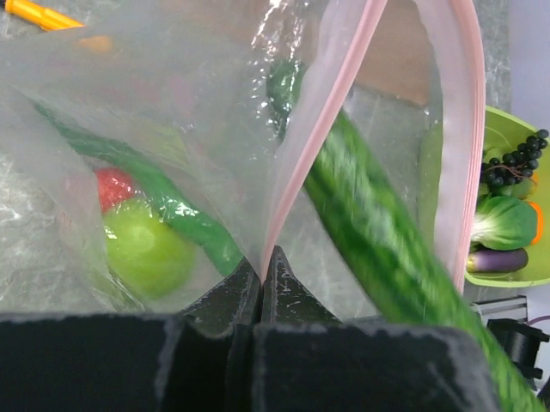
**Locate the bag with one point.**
(51, 120)

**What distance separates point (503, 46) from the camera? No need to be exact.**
30 inches.

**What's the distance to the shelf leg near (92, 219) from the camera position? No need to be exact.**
No shelf leg in view.

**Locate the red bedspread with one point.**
Not in this picture.

